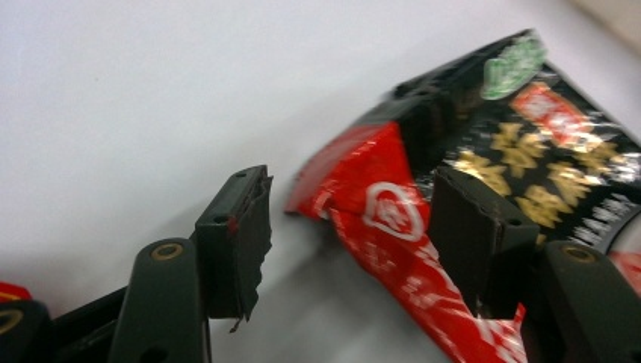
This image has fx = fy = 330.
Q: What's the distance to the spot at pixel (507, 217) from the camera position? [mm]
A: About 73 millimeters from the camera.
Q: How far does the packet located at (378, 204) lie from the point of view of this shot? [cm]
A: I'd estimate 12.6 centimeters.
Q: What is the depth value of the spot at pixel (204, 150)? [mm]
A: Looks like 148 millimeters.
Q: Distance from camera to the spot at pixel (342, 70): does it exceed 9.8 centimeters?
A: yep
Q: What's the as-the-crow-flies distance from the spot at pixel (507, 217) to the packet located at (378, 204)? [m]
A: I get 0.056 meters.
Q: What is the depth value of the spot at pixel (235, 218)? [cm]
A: About 7.4 centimeters.
